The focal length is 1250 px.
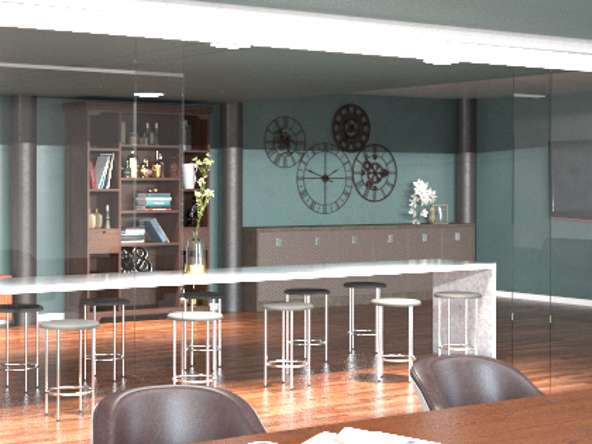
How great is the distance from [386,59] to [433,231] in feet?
19.7

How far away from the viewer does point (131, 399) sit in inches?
119

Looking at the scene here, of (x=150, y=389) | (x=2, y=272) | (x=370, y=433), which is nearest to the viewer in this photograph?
(x=370, y=433)

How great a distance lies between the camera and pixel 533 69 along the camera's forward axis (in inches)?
262

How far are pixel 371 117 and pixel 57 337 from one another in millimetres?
8891

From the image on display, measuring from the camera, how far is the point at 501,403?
320cm

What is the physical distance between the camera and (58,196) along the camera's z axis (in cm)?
502

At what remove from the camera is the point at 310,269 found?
814 cm

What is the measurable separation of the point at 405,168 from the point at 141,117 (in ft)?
29.1

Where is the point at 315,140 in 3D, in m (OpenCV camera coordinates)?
(0.20, -0.86, 13.15)

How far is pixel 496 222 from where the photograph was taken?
14.1 metres

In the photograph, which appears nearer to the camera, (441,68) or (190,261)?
(190,261)

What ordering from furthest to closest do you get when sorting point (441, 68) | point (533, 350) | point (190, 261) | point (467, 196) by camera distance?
point (467, 196), point (441, 68), point (190, 261), point (533, 350)

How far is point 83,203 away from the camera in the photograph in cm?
509

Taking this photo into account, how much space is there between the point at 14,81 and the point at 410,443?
280 centimetres

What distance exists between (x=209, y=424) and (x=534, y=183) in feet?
13.0

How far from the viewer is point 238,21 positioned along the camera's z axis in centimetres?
545

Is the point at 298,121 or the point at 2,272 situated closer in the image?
the point at 2,272

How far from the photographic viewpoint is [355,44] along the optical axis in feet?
19.4

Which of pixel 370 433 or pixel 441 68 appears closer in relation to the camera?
pixel 370 433

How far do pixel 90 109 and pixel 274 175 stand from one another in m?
7.77

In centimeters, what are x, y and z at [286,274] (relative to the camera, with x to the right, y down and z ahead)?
(-6, 32, 782)

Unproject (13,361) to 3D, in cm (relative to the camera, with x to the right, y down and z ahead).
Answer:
(-112, 55, 493)
